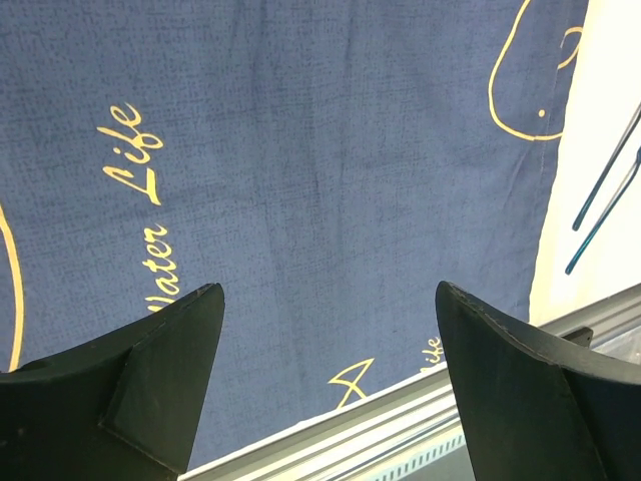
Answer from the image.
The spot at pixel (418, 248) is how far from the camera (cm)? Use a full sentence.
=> The spot at pixel (418, 248) is at a depth of 35.2 cm.
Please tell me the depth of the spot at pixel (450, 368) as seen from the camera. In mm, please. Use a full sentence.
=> The camera sees the spot at pixel (450, 368) at a depth of 132 mm.
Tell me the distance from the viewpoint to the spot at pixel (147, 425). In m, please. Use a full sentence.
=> The estimated depth of the spot at pixel (147, 425) from the camera is 0.090 m.
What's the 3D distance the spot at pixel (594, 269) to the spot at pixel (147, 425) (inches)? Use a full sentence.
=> Taking depth into account, the spot at pixel (594, 269) and the spot at pixel (147, 425) are 23.3 in apart.
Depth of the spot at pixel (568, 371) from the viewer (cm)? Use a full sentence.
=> The spot at pixel (568, 371) has a depth from the camera of 6.7 cm.
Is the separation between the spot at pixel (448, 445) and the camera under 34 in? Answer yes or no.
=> yes
